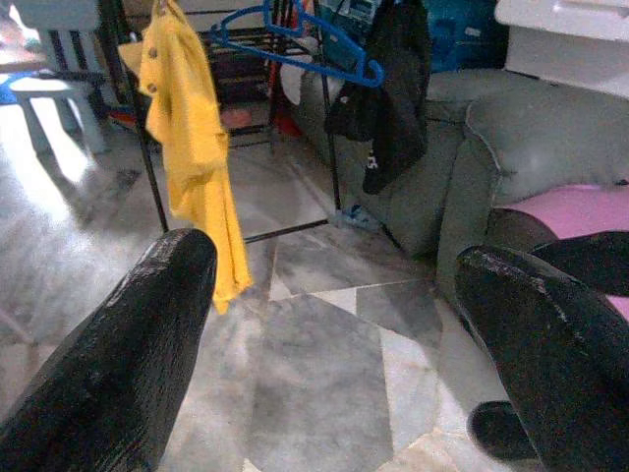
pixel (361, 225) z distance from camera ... 1322 millimeters.
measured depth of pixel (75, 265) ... 1157 millimeters.
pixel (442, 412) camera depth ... 873 millimeters.
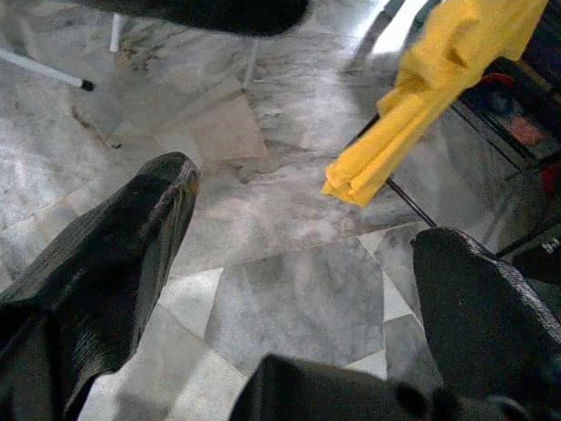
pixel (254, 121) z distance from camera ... 1102 millimeters.
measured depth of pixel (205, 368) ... 764 millimeters.
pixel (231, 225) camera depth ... 917 millimeters.
